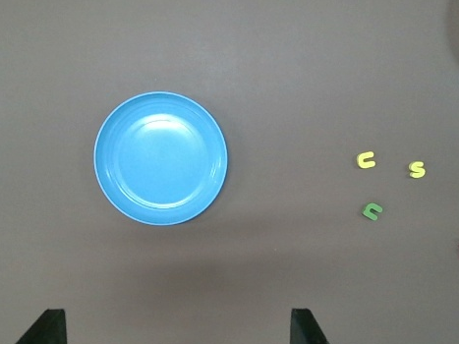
What offset, measured in the gripper's frame, separates the fingertips from the blue plate located at x=159, y=153? (in cm) Looks like 5.7 cm to the left, 5.5 cm up and 42.0 cm forward.
